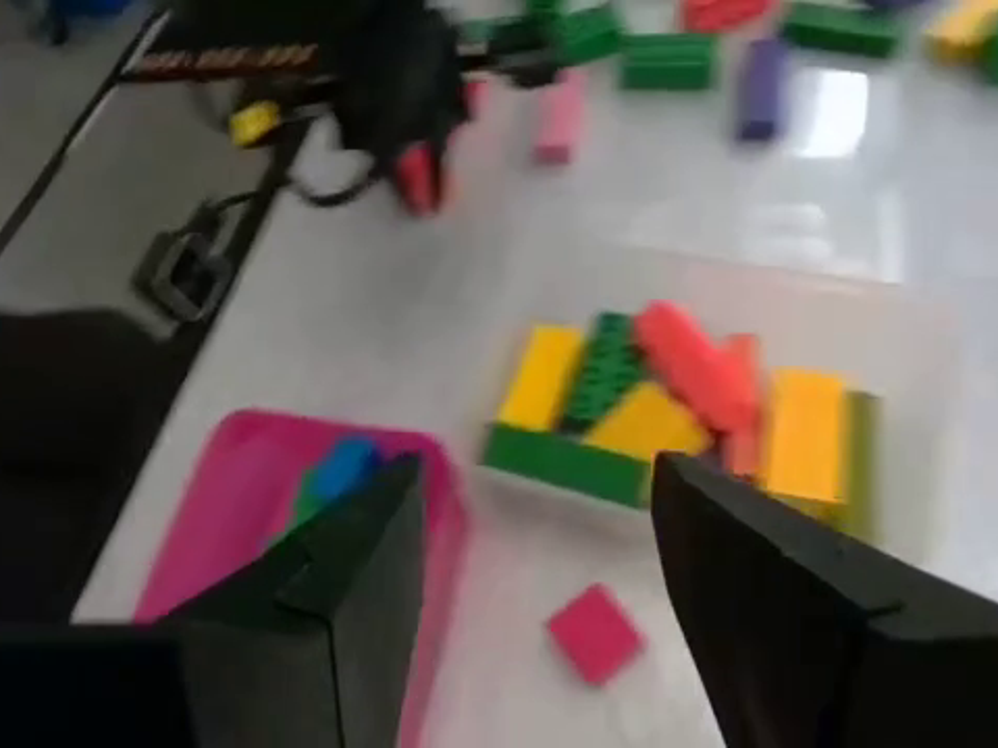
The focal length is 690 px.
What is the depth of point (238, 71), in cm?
183.0
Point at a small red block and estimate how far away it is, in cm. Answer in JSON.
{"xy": [599, 640], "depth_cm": 27.6}
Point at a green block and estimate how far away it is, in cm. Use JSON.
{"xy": [539, 456], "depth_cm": 29.6}
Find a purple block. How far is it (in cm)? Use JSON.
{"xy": [766, 55], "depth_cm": 43.2}
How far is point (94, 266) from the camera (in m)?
1.58
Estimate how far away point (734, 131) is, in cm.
42.9
